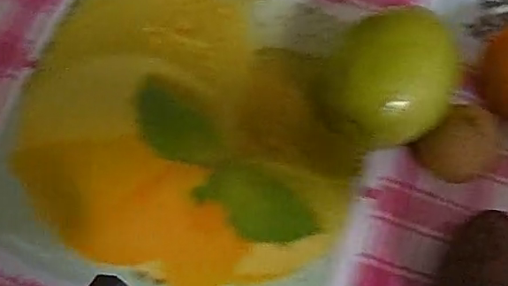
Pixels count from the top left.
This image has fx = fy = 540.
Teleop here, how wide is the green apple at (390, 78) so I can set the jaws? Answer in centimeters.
3.7 cm wide.
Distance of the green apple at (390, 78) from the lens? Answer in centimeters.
That's 15.0 cm.
